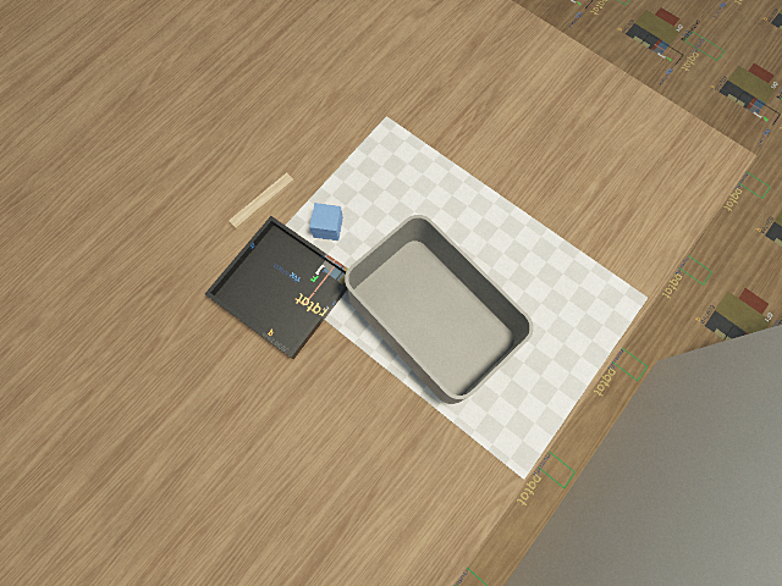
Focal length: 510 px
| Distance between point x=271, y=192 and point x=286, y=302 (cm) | 16.0 |
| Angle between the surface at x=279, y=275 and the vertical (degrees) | 90 |
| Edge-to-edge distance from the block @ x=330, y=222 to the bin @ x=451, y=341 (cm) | 6.2 |
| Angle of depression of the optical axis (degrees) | 74 |
